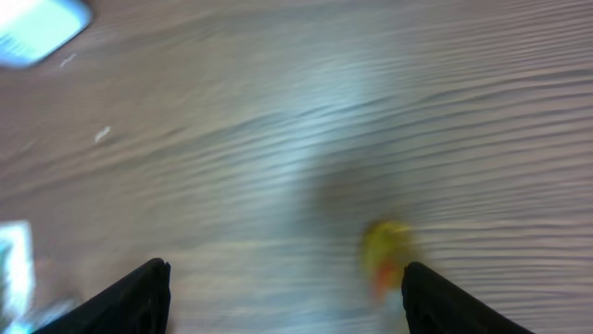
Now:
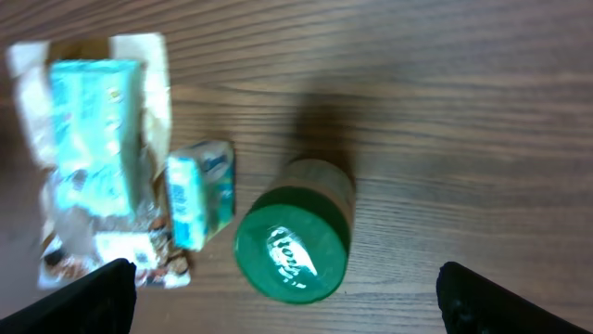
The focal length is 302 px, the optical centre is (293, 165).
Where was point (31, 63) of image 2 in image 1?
out of view
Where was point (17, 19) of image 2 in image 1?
out of view
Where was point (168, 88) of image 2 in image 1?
[30, 265]
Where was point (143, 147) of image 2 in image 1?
[2, 312]
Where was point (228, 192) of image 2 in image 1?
out of view
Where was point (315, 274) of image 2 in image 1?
out of view
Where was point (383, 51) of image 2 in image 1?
[169, 231]
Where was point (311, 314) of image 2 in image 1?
out of view
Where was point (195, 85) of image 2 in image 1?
[50, 259]
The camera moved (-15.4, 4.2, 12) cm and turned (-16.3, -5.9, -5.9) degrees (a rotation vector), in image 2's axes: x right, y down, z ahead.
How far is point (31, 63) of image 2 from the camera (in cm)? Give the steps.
In image 1: out of view, so can't triangulate
Depth by eye ≈ 26.7 cm
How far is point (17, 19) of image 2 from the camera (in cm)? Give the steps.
In image 1: out of view, so can't triangulate
Depth by eye ≈ 25.8 cm
